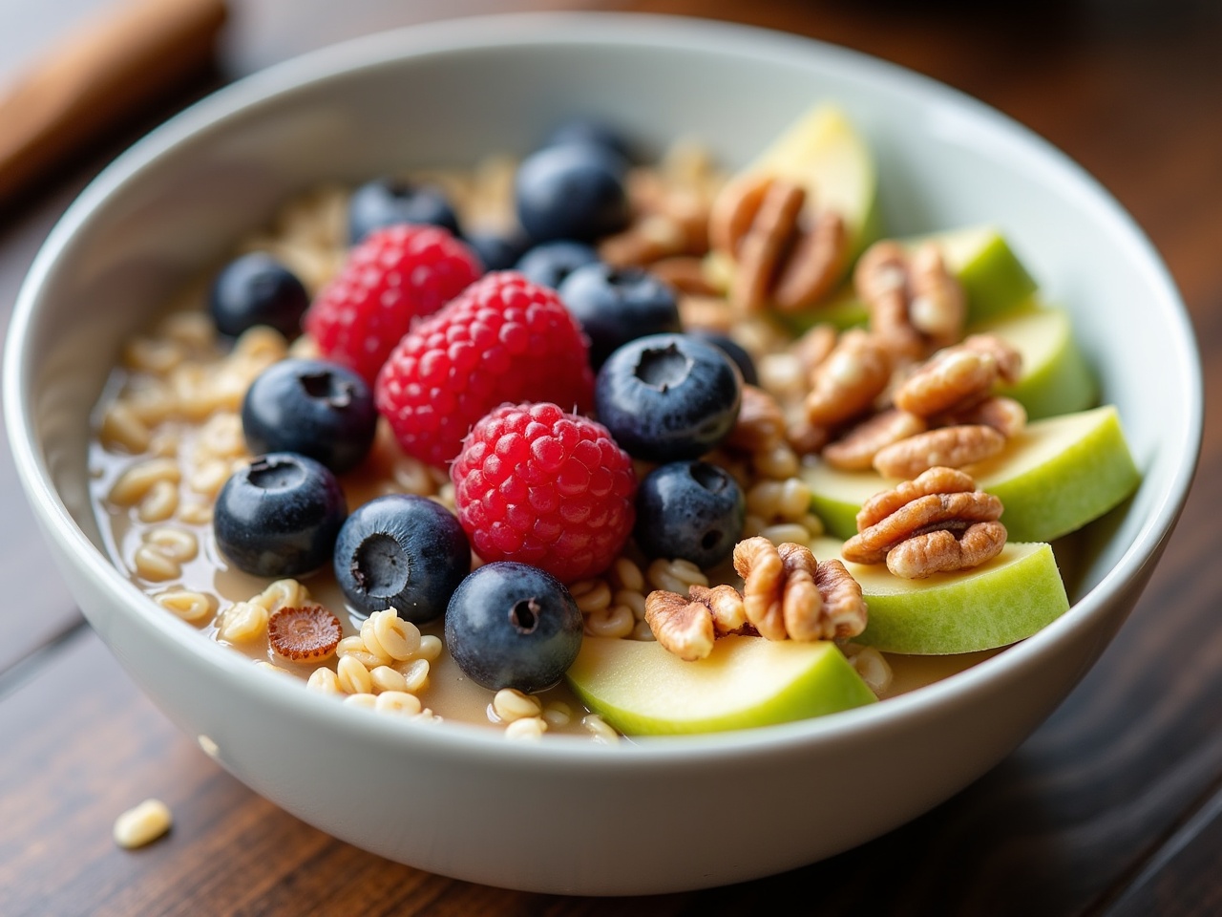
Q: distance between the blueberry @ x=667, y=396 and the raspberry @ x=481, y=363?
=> 2.2 centimeters
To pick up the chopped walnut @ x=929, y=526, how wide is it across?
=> 1.1 centimeters
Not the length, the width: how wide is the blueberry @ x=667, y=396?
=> 1.6 centimeters
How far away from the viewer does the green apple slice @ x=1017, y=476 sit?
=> 21.1 centimeters
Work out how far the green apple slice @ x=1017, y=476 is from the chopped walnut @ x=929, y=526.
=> 1.5 centimeters
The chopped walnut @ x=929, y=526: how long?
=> 1.7 centimeters
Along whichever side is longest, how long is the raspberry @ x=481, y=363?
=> 2.4 centimeters
